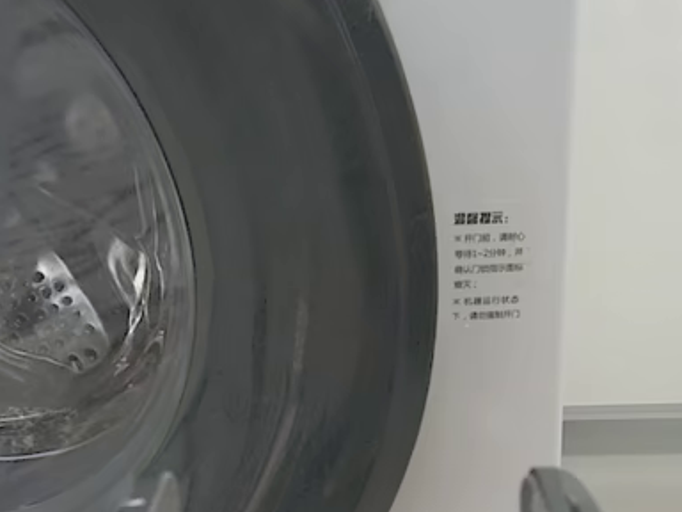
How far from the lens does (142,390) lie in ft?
1.324

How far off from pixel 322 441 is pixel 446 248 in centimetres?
9.7

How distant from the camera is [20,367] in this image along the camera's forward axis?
42.4cm

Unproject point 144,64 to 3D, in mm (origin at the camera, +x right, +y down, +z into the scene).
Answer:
(-71, -67, 348)

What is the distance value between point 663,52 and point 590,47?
7.1 centimetres

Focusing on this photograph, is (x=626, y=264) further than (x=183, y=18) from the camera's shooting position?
Yes

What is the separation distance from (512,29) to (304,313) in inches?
5.22

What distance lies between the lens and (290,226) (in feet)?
1.159

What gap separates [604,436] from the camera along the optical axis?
3.524ft

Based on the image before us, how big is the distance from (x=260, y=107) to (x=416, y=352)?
0.109 meters

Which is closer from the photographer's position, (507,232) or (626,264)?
(507,232)

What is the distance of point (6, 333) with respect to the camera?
16.65 inches

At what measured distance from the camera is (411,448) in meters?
0.368

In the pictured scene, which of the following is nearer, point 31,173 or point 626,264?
point 31,173

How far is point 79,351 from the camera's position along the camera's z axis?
42.3cm

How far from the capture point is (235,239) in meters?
0.363

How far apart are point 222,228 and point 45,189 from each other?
0.088m

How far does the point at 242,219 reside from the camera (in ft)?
1.178

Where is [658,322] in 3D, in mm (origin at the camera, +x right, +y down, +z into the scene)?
(357, 72, 981)

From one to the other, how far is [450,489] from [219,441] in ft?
0.367

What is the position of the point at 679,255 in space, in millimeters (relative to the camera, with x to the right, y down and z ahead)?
(367, -2, 959)
